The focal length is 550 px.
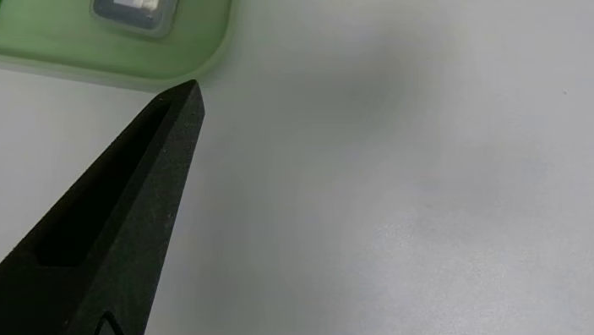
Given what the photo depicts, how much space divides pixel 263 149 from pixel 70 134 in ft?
0.306

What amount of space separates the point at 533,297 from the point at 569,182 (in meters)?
0.059

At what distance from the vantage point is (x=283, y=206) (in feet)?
0.888

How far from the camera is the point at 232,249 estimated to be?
0.274 m

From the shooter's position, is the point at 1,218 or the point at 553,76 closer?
the point at 553,76

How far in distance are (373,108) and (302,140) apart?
1.47 inches

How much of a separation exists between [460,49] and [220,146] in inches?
5.00

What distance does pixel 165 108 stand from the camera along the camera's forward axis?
10.9cm

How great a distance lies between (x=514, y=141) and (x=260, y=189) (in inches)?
4.97

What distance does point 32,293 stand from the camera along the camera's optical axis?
73 millimetres

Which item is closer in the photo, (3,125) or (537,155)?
(537,155)

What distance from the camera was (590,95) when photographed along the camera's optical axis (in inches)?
10.03

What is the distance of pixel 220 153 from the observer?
0.896ft

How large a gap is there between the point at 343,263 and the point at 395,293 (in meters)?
0.029

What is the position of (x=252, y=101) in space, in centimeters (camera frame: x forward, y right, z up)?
(27.1, -2.1, 3.3)

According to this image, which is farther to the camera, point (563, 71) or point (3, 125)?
point (3, 125)

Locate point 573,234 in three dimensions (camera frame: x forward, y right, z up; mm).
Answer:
(258, 136, -33)

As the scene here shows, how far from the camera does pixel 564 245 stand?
0.847 feet

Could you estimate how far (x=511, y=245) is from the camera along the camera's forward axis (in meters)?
0.261

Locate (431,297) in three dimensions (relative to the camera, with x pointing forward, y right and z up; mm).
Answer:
(265, 66, -63)

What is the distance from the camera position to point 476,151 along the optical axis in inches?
10.27
